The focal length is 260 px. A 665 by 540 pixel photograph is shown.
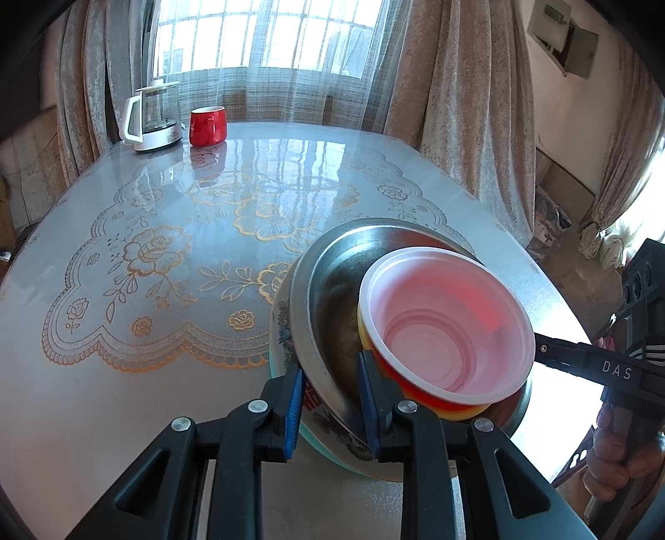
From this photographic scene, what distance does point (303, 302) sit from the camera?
126 millimetres

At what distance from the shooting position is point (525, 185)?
0.987 m

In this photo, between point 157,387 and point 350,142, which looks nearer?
point 157,387

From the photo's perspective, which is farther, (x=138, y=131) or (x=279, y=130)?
(x=279, y=130)

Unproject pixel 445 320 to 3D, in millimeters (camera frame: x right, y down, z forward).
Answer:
(86, 22, 178)

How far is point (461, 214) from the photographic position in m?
0.439

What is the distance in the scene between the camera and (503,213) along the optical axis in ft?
3.468

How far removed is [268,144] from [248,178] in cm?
19.6

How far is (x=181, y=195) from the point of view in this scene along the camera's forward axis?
0.314 metres

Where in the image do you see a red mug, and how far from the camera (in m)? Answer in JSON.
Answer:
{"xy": [208, 125], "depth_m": 0.413}

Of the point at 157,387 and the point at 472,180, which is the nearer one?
the point at 157,387

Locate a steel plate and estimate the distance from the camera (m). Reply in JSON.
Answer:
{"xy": [328, 291], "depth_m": 0.152}

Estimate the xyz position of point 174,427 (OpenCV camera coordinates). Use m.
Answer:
(-0.050, 0.044, 0.061)

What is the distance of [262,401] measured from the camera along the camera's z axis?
0.080m

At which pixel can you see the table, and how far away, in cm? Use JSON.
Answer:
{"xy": [125, 399], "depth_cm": 13.3}

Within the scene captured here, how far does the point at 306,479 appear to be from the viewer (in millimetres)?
132

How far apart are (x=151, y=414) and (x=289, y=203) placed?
0.300 meters

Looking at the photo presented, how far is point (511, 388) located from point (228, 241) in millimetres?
283

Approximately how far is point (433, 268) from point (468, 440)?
0.420 feet

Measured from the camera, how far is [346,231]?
6.70 inches

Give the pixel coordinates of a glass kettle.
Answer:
(152, 121)
